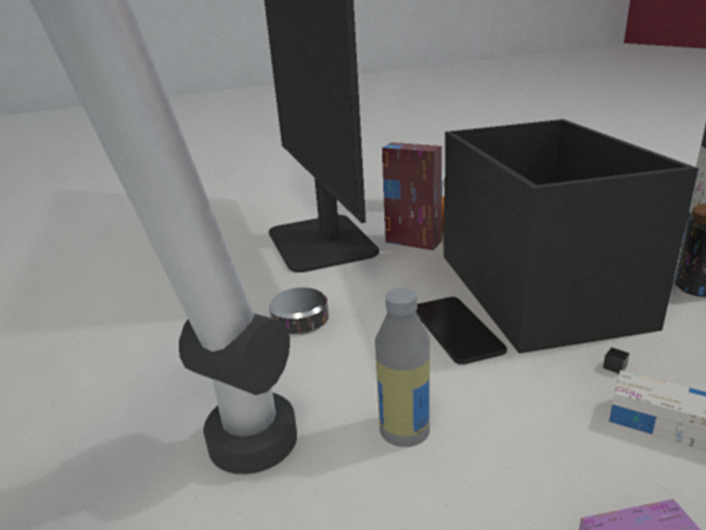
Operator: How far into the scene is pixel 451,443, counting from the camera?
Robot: 0.568m
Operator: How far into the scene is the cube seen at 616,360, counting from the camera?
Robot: 0.646m
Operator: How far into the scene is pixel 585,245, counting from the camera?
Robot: 0.646m
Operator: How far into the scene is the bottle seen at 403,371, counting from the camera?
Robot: 0.525m
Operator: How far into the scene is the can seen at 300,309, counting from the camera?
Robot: 0.764m
